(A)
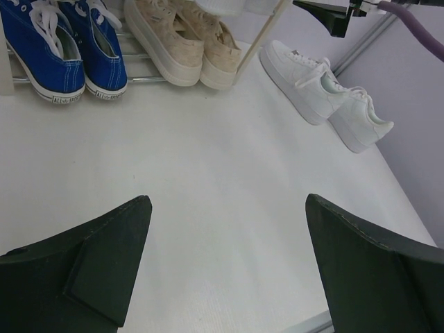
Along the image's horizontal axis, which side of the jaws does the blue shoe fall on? left
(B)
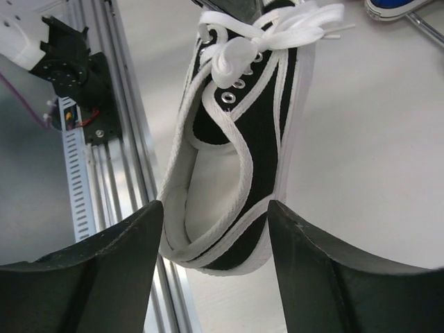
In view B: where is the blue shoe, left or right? right
